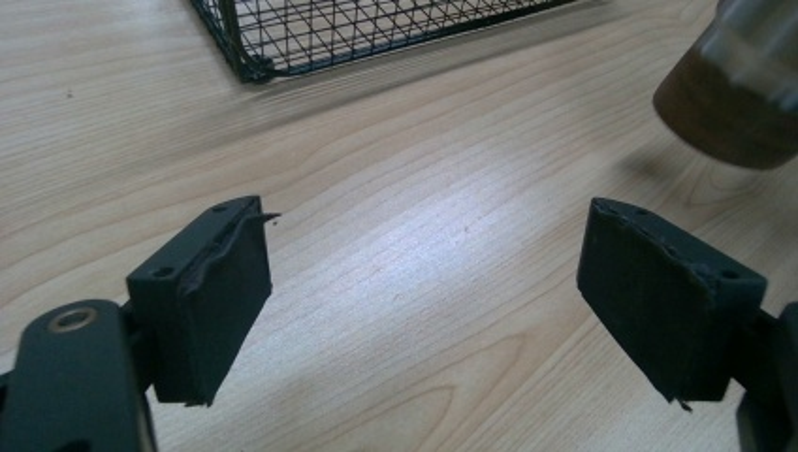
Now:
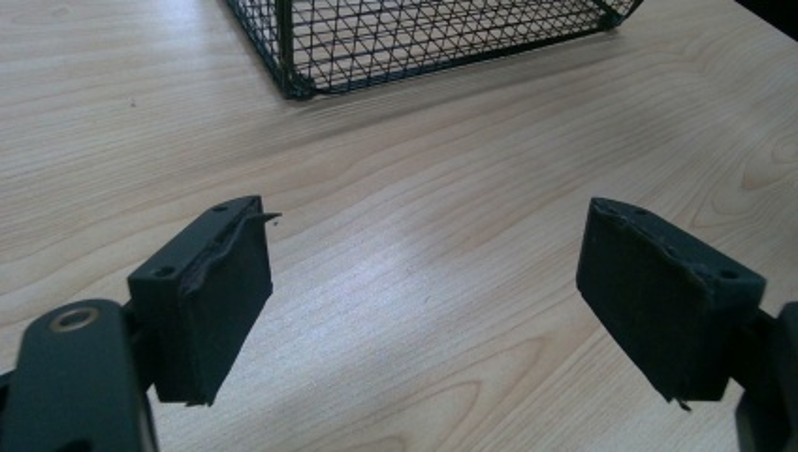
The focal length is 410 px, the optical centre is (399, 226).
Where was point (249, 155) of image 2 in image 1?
[199, 146]
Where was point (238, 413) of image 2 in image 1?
[182, 434]
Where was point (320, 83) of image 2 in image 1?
[279, 64]
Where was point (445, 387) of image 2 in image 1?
[414, 394]
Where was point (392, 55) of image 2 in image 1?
[358, 30]
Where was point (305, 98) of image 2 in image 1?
[263, 81]
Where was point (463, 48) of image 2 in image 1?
[438, 19]
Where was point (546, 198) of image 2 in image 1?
[529, 180]
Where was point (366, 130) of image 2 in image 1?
[330, 114]
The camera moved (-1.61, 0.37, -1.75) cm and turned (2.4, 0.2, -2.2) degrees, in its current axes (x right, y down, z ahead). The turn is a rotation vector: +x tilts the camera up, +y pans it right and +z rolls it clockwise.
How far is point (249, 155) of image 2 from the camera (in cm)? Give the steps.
Match in image 1: (199, 146)
Lens distortion: small
Without the rotation = (199, 146) rotated by (-2.4, -0.2, 2.2) degrees = (202, 156)
Parallax in x = 202 - 249 = -47 px
Pixels from centre = 202 - 399 = -197 px
Depth = (focal length * move right - pixels from centre * move ahead) / parallax = (410 * (-1.61) - (-197) * (-1.75)) / (-47) = (-660.1 - 344.75) / (-47) = -1004.85 / (-47) = 21.4 cm
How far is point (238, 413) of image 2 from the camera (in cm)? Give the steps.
Match in image 1: (182, 434)
Lens distortion: small
Without the rotation = (182, 434) rotated by (-2.4, -0.2, 2.2) degrees = (167, 448)
Parallax in x = 167 - 238 = -71 px
Pixels from centre = 167 - 399 = -232 px
Depth = (focal length * move right - pixels from centre * move ahead) / parallax = (410 * (-1.61) - (-232) * (-1.75)) / (-71) = (-660.1 - 406) / (-71) = -1066.1 / (-71) = 15.0 cm
